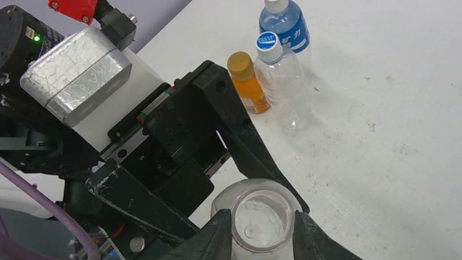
For the blue-and-white bottle cap at x=269, y=47, the width is 3.0 cm.
The range from the camera to the blue-and-white bottle cap at x=269, y=47 is 38.6 cm.
The Euclidean distance from the blue-and-white bottle cap at x=269, y=47 to the small orange bottle at x=239, y=62 measures 13.0 cm.
